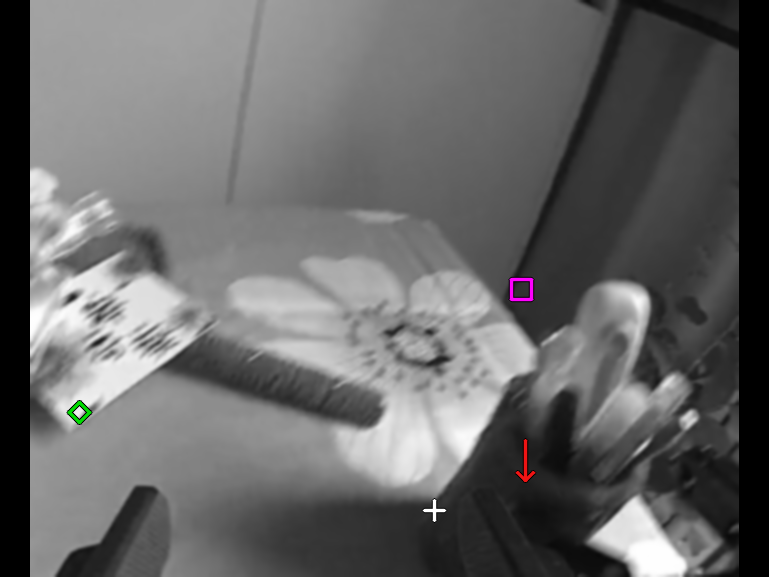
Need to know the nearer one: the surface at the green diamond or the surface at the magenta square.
the surface at the green diamond
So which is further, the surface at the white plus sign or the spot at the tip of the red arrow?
the surface at the white plus sign
